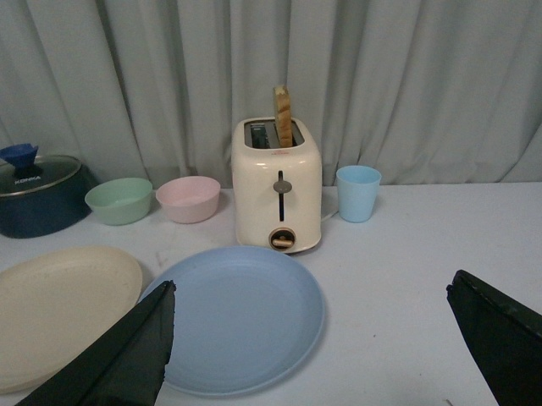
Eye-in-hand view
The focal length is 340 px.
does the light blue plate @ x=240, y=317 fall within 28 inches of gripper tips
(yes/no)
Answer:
Yes.
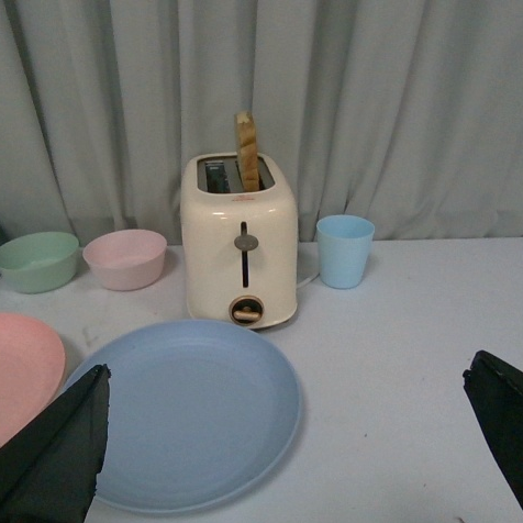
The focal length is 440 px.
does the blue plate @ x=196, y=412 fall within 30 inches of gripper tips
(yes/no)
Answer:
Yes.
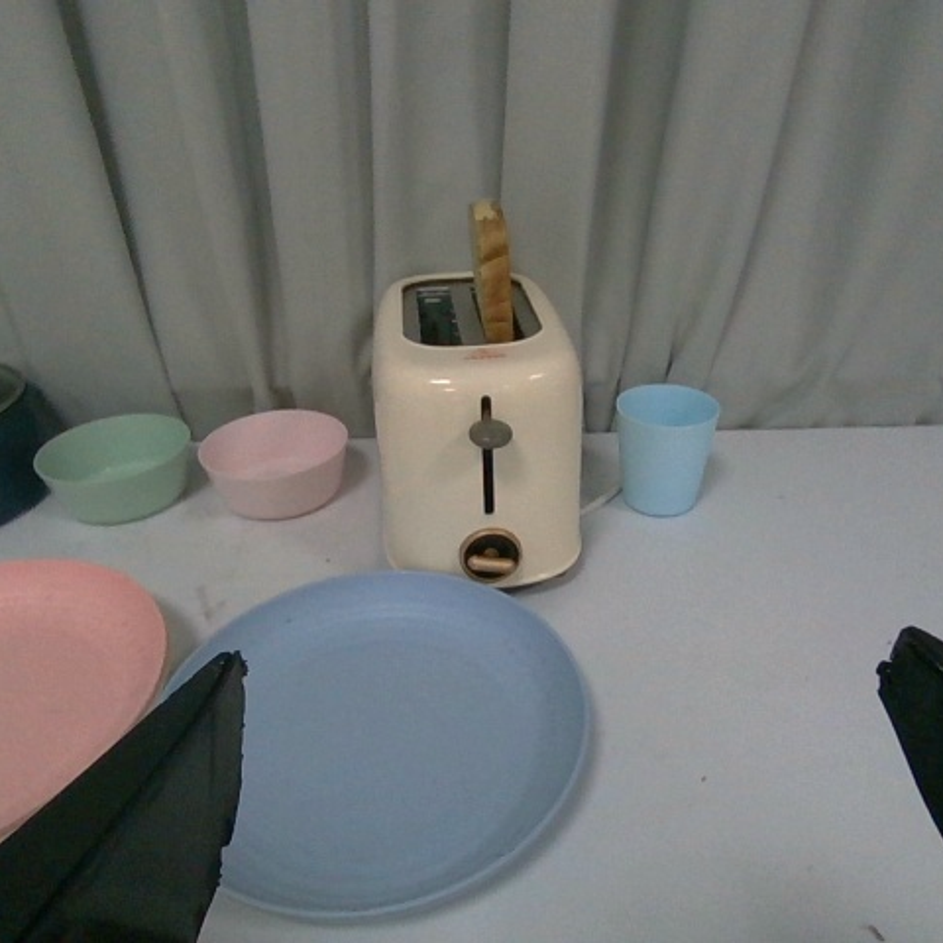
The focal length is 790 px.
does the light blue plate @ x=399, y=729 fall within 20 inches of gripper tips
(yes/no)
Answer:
Yes.
